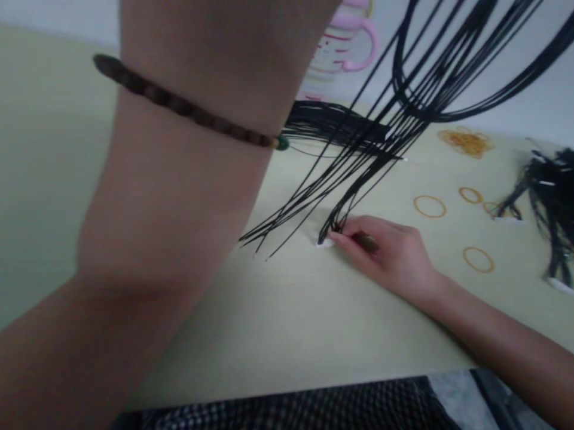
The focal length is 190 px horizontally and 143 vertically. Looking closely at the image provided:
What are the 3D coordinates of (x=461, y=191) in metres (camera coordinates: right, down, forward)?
(0.300, -0.054, 0.285)

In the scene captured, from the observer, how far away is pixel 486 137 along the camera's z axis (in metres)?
0.420

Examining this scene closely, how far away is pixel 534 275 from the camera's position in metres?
0.204

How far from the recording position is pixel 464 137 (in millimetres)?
391

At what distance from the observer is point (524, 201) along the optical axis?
0.942ft

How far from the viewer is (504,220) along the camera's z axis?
0.256 metres

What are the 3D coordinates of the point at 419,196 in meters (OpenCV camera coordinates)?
(0.204, -0.038, 0.264)

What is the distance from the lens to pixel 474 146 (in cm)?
38.0

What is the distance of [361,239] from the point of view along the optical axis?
0.613 ft

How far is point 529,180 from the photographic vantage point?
32.4 cm

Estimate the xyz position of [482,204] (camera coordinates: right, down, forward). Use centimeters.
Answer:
(32.9, -2.4, 27.3)

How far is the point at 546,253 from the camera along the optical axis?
22.4cm
